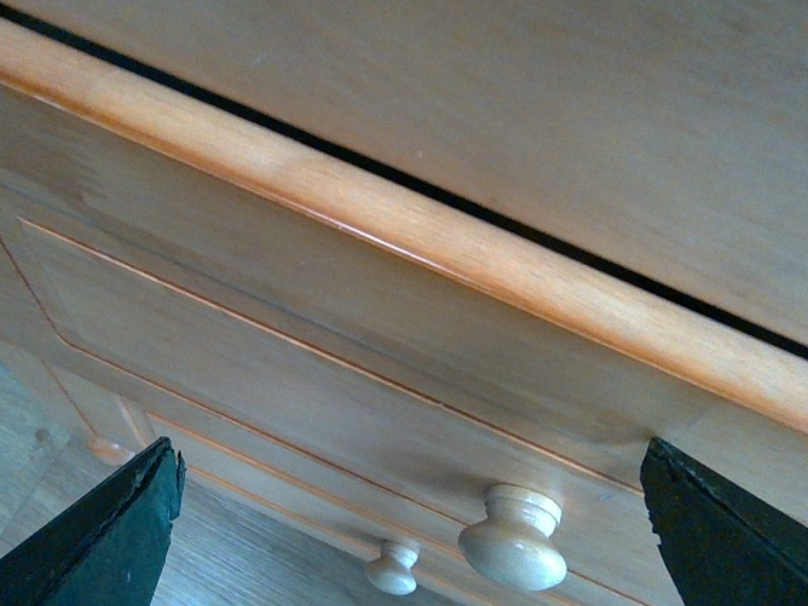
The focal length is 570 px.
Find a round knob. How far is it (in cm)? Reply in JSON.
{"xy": [512, 538], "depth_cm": 12.1}
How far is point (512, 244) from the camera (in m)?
0.081
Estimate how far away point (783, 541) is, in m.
0.072
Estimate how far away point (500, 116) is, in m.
0.070
